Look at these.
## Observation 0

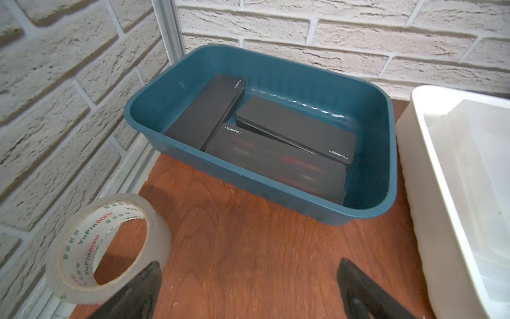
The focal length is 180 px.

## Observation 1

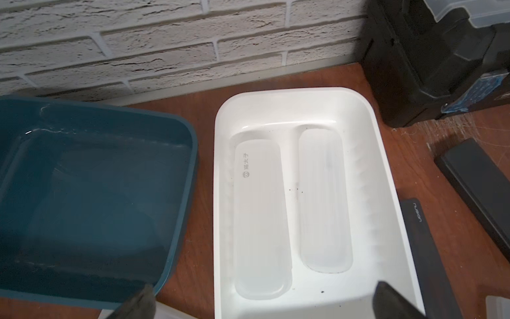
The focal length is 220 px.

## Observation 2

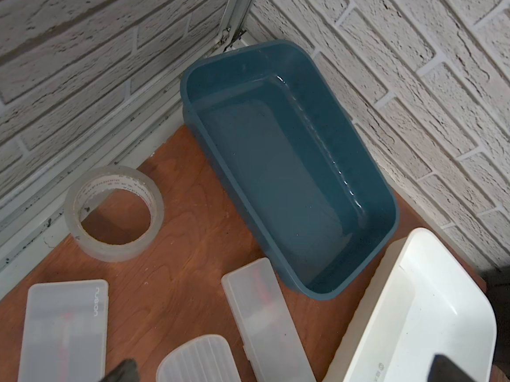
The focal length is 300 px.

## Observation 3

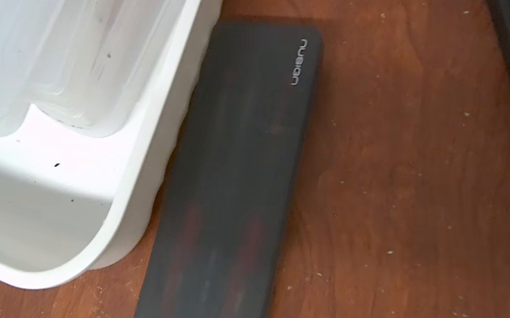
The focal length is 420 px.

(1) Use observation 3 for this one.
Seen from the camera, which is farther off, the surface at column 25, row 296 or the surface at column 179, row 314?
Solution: the surface at column 25, row 296
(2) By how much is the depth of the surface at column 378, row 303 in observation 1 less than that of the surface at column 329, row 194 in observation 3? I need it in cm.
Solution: 15.9 centimetres
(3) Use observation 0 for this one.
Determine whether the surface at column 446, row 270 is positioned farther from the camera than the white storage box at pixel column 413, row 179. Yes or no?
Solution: no
